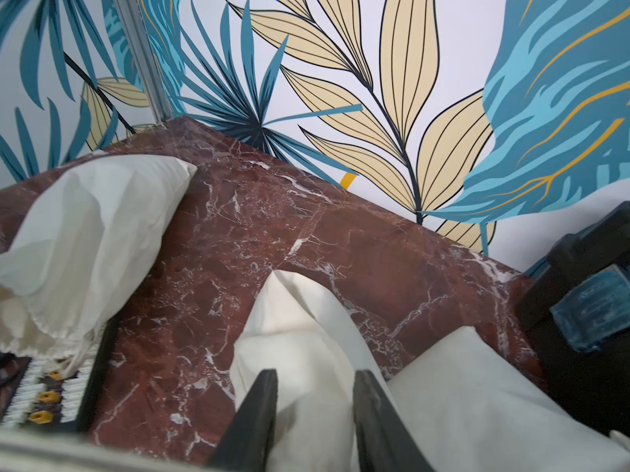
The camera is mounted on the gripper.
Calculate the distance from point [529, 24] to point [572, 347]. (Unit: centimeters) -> approx. 30.6 cm
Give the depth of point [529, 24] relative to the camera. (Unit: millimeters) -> approx. 273 mm
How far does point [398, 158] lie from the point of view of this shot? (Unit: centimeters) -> approx. 42.4 cm
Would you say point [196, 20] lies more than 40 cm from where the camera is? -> yes
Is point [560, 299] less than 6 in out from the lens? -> no
